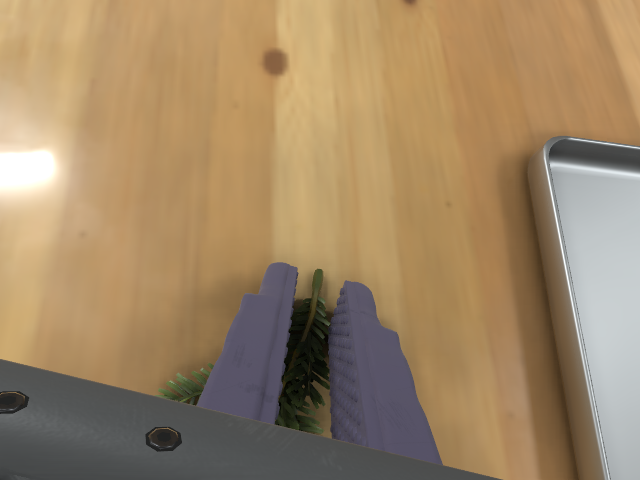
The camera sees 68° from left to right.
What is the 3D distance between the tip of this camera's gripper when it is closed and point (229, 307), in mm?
33

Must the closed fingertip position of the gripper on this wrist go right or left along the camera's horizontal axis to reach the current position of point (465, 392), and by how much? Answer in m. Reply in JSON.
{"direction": "right", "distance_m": 0.061}

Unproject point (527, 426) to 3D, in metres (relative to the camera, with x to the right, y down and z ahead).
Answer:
(0.082, 0.074, 0.187)

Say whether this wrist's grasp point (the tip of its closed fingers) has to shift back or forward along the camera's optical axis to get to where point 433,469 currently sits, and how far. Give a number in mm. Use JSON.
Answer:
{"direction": "back", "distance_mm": 112}

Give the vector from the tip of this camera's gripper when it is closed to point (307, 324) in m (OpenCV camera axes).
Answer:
(-0.002, 0.008, -0.005)

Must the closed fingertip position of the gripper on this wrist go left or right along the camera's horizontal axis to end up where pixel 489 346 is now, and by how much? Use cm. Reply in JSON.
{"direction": "right", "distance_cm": 7.4}

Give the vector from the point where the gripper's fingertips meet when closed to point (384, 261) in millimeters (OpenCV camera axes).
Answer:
(31, -14, 20)

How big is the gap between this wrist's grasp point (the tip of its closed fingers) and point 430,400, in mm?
60

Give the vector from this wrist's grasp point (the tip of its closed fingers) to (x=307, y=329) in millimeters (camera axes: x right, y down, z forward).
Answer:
(-2, 10, -6)

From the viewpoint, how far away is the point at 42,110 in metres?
0.205

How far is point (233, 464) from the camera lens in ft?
0.204

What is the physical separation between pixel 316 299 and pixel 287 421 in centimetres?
4.7

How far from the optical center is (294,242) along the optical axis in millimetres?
201

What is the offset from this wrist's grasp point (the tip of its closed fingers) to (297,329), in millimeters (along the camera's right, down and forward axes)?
(-6, 10, -7)

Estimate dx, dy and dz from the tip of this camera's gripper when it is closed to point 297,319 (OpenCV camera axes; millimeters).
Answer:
(-6, 6, -7)

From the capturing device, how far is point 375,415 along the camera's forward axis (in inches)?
3.99

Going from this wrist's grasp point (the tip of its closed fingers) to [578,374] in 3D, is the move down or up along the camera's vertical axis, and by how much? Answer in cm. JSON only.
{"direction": "down", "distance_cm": 2.9}

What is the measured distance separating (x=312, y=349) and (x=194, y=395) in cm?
4.5

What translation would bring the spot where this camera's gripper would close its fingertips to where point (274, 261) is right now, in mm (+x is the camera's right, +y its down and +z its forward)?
(-16, -15, 12)
